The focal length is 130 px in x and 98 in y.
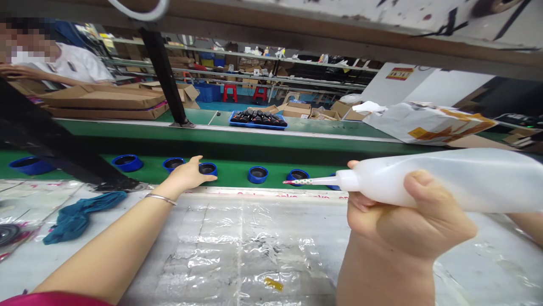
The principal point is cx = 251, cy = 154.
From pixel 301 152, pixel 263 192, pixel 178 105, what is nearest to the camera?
pixel 263 192

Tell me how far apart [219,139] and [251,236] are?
1.739ft

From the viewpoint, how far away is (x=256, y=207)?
331 millimetres

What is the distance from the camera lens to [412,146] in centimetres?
79.6

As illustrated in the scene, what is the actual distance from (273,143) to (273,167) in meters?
0.169

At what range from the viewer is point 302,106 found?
2261mm

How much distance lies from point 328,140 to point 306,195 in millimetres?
438

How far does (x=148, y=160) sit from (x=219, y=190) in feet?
0.954

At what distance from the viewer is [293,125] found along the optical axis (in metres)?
0.820

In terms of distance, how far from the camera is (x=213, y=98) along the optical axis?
337.7cm

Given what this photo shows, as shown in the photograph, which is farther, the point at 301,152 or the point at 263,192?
the point at 301,152

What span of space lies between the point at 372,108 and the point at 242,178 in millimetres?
1228

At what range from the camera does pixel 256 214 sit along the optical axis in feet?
1.036

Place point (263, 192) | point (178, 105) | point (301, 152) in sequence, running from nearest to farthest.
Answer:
point (263, 192) < point (178, 105) < point (301, 152)

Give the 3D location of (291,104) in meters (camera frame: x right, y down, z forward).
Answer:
(0.677, -1.128, 2.261)

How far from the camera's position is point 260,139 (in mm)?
656

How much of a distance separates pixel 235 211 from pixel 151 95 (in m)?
0.941

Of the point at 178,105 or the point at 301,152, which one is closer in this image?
the point at 178,105

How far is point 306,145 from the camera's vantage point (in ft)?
2.190

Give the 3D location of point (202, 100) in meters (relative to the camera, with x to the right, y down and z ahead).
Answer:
(-1.162, -1.726, 3.175)

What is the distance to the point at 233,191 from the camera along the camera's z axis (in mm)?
371

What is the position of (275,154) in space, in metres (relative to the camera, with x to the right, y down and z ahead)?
(0.120, -0.002, 0.673)
